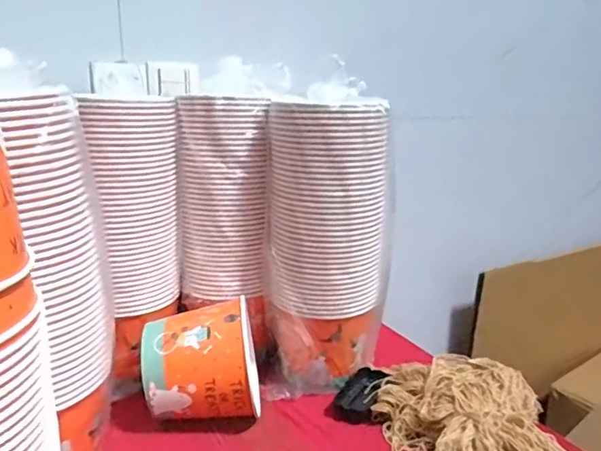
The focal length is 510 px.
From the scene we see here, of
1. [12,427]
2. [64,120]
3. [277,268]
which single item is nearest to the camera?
[12,427]

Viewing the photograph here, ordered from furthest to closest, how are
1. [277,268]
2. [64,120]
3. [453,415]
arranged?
[277,268], [453,415], [64,120]

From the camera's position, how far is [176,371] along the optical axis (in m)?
0.65

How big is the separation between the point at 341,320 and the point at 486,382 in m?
0.21

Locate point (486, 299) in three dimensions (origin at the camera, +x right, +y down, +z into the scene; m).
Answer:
(0.754, 0.299, 2.074)

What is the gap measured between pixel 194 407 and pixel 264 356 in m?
0.18

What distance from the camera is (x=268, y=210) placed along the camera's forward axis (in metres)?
0.73

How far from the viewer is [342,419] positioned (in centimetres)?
70.9

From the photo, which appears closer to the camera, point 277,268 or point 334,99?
point 277,268

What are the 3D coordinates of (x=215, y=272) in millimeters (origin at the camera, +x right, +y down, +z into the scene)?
(-128, 71, 773)

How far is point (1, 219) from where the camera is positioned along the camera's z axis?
0.32m

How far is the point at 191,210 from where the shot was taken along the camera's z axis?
75.9 cm

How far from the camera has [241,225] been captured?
2.466 feet

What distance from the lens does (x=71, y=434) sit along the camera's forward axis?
0.53 m

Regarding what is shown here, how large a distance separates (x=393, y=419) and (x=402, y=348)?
0.948ft

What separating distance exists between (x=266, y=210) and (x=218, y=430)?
0.30 m

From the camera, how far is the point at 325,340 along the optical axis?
0.74m

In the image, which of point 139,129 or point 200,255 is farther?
point 200,255

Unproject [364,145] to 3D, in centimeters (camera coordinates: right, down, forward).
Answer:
(8.5, -10.7, 68.2)

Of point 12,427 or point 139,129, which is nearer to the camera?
point 12,427

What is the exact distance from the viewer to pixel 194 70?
2.887 ft

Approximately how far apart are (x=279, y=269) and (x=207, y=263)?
0.12 meters

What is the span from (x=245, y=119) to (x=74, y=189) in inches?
11.41
